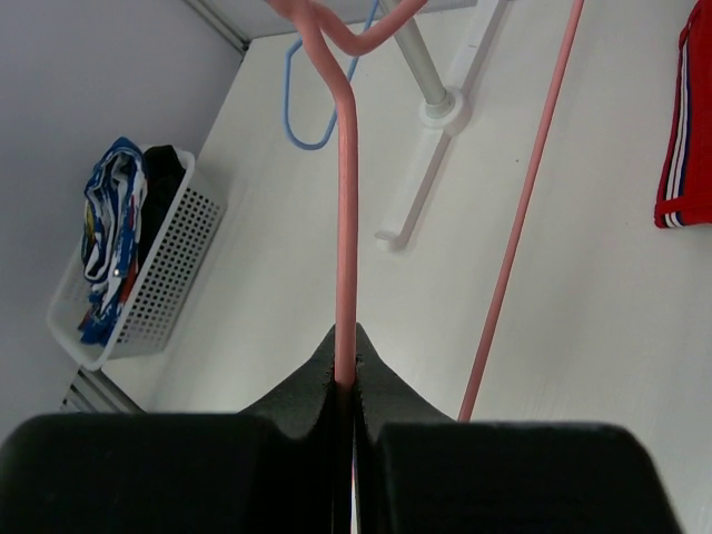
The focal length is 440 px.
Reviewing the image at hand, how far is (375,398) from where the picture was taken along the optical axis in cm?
8.5

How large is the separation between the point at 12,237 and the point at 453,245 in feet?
2.31

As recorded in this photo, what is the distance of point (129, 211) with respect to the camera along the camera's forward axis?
0.59 metres

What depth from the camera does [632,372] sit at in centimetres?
35.2

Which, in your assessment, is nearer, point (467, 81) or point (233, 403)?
point (467, 81)

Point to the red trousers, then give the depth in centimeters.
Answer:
(681, 134), 37.0 centimeters

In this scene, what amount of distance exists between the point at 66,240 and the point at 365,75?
59.1 centimetres

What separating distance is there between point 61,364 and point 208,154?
0.48 m

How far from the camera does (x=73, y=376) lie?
0.83 metres

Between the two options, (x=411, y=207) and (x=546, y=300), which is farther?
(x=411, y=207)

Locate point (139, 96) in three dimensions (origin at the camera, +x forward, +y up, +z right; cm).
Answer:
(80.1, 32.4, -40.1)

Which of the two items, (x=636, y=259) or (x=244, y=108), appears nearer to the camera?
(x=636, y=259)

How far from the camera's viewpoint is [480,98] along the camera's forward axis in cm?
52.1

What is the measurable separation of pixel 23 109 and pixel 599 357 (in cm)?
85.7

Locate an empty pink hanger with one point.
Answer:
(346, 223)

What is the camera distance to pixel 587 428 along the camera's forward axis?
0.112 ft

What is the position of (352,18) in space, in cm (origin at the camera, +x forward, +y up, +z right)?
(71.4, 41.7, -0.6)

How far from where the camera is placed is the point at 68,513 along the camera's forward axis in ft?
0.10

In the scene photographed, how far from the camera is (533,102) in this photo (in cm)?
48.0

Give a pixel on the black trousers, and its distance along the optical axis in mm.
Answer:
(167,184), 634 mm
